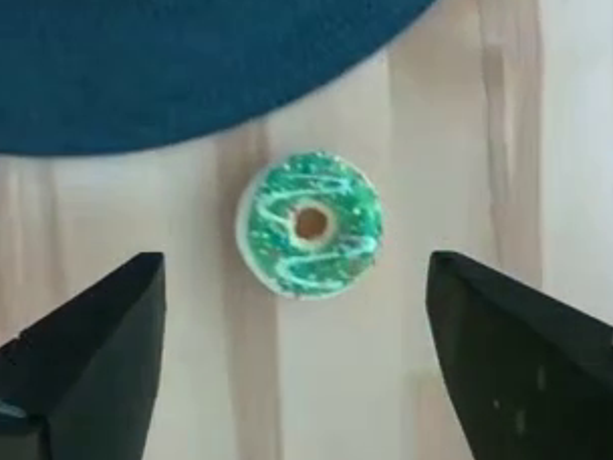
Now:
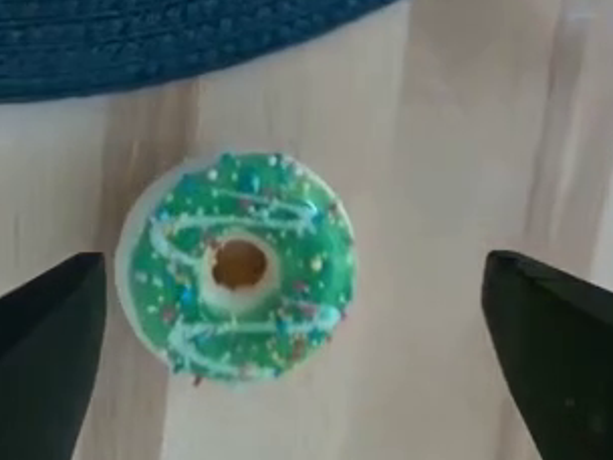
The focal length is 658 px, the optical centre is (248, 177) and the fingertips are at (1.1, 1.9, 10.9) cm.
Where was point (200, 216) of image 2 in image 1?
[283, 192]
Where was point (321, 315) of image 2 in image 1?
[365, 243]
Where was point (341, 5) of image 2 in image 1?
[345, 58]
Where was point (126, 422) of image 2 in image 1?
[252, 329]
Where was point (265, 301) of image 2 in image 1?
[329, 239]
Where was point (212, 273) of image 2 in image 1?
[295, 227]
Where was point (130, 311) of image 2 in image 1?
[248, 257]
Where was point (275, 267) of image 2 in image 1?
[332, 219]
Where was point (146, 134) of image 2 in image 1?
[242, 151]
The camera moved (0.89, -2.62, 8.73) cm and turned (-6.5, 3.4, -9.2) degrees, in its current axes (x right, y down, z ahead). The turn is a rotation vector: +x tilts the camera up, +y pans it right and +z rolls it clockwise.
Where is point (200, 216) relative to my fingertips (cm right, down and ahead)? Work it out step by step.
Same point in image 1: (283, 192)
Lens distortion: small
With the camera's turn undone = (283, 192) rotated by (6.5, -3.4, 9.2) degrees = (247, 120)
Parallax in y = 120 - 216 = -96 px
Pixels from centre = 120 - 177 = -57 px
Depth = (focal length * move down - pixels from centre * move ahead) / parallax = (658 * (-2.62) - (-57) * 8.73) / (-96) = (-1723.96 - (-497.61)) / (-96) = -1226.35 / (-96) = 12.8 cm
Right of the camera = (x - centre x) * depth / focal length = (200 - 248) * 12.8 / 658 = -0.9 cm
Down from the camera = (y - centre y) * depth / focal length = (216 - 177) * 12.8 / 658 = 0.8 cm
Offset = (right, down, depth) - fingertips = (-0.9, 0.8, 12.8) - (1.1, 1.9, 10.9) = (-2.0, -1.1, 1.9) cm
If I closed now, would that point be between the fingertips? no
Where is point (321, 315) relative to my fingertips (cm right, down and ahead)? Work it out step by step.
Same point in image 1: (365, 243)
Lens distortion: small
With the camera's turn undone = (365, 243) rotated by (6.5, -3.4, 9.2) degrees = (319, 183)
Parallax in y = 183 - 315 = -132 px
Pixels from centre = 183 - 177 = 6 px
Depth = (focal length * move down - pixels from centre * move ahead) / parallax = (658 * (-2.62) - 6 * 8.73) / (-132) = (-1723.96 - 52.38) / (-132) = -1776.34 / (-132) = 13.5 cm
Right of the camera = (x - centre x) * depth / focal length = (321 - 248) * 13.5 / 658 = 1.5 cm
Down from the camera = (y - centre y) * depth / focal length = (315 - 177) * 13.5 / 658 = 2.8 cm
Offset = (right, down, depth) - fingertips = (1.5, 2.8, 13.5) - (1.1, 1.9, 10.9) = (0.4, 0.9, 2.6) cm
If I closed now, would that point be between the fingertips? no
